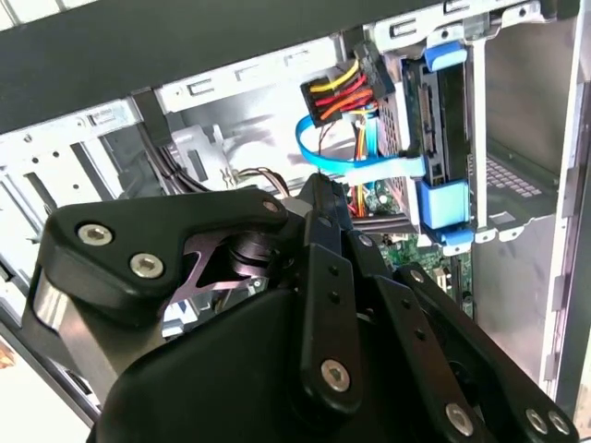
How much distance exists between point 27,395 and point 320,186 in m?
0.54

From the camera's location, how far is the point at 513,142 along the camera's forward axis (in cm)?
27.7

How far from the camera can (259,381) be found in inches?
2.63

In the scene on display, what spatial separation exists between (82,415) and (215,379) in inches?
10.26

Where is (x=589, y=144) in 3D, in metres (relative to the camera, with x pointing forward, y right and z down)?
(0.183, 0.149, -0.038)

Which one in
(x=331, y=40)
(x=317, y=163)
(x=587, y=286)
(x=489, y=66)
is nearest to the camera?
(x=331, y=40)

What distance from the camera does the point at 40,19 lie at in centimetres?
13.9

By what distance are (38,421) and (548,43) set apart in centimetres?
68.7

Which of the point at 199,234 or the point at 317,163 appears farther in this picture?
the point at 317,163

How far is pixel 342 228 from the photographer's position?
0.14 metres

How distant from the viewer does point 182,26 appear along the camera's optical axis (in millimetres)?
144

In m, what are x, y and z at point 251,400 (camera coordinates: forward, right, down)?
(0.063, -0.007, 0.031)

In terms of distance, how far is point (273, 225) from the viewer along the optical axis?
11.5 cm

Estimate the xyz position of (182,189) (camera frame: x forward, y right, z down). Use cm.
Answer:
(22.0, -6.8, -1.8)

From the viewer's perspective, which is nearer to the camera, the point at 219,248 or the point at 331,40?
the point at 219,248

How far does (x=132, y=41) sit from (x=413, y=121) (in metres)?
0.14

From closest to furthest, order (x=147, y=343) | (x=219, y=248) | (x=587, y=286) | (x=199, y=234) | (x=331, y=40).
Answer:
(x=147, y=343)
(x=199, y=234)
(x=219, y=248)
(x=331, y=40)
(x=587, y=286)

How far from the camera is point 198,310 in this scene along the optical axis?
0.24m

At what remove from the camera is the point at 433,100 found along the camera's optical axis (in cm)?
18.5

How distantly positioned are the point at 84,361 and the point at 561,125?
0.866 ft

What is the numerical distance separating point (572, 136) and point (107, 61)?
22.3 centimetres

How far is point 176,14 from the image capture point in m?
0.14

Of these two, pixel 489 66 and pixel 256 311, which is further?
pixel 489 66
